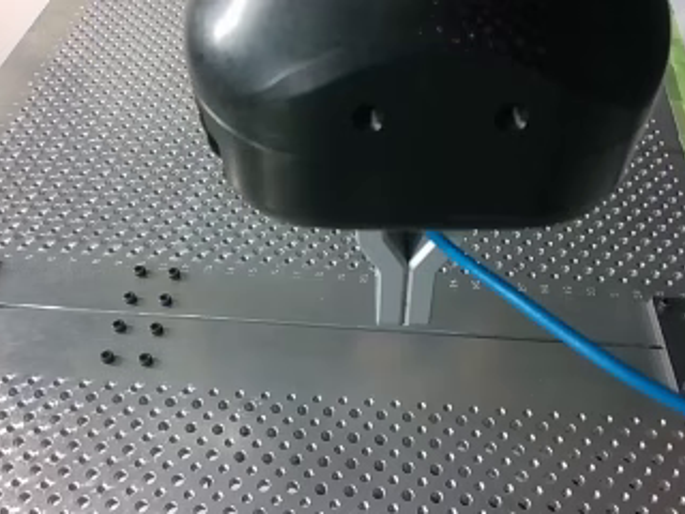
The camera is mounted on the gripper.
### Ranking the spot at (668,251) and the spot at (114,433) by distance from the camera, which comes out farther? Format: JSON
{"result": "spot at (668,251)"}

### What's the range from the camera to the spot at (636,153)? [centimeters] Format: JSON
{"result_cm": 69.6}

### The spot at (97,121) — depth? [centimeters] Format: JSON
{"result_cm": 72.7}

